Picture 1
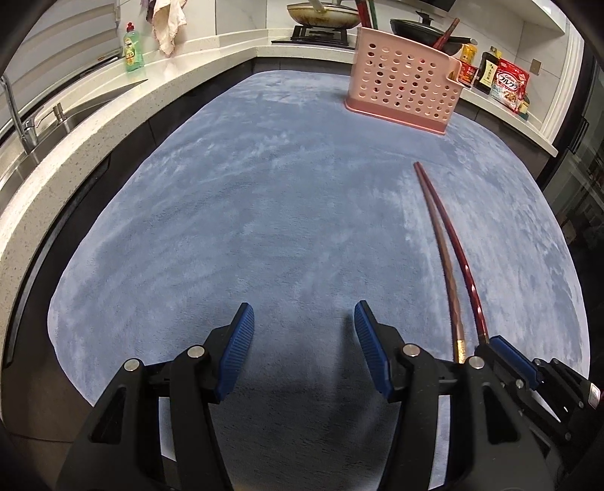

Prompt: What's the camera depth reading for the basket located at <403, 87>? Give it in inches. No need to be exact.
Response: Close to 11 in.

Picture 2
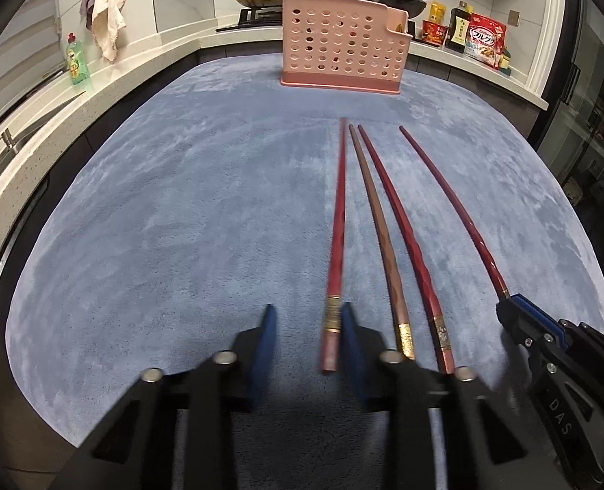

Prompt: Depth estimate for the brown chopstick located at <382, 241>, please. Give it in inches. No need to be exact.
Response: I'd say 6 in.

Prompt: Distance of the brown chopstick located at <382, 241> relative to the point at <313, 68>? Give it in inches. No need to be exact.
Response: ~11 in

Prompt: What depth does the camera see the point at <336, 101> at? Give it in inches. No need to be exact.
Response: About 11 in from the camera.

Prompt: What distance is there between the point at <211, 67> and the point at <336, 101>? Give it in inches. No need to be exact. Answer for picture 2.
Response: About 13 in, straight-line.

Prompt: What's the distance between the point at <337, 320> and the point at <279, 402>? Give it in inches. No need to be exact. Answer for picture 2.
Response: About 2 in.

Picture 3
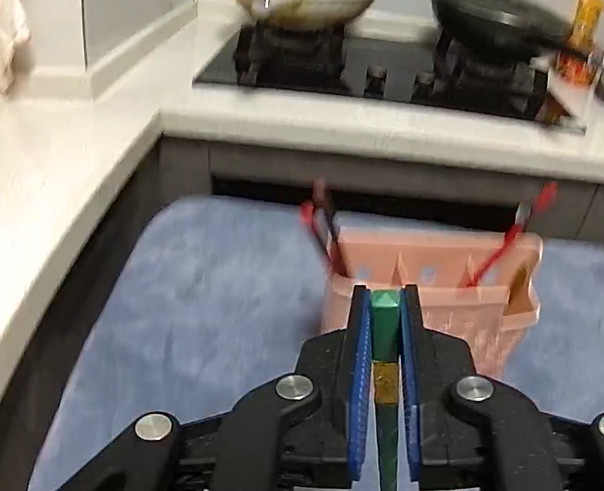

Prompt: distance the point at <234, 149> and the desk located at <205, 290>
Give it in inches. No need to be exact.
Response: Somewhere around 13 in.

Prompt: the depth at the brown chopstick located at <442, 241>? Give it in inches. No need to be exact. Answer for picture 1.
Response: 7 in, roughly.

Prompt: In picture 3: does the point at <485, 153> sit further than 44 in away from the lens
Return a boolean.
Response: False

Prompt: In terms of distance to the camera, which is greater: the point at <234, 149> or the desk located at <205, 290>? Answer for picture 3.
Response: Farther: the point at <234, 149>

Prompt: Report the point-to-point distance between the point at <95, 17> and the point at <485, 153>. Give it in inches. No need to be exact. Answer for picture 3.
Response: Roughly 28 in.

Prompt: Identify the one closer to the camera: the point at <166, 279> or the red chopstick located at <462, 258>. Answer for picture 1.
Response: The point at <166, 279> is closest.

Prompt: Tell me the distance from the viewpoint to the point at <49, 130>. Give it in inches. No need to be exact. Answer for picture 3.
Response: It's roughly 25 in from the lens.

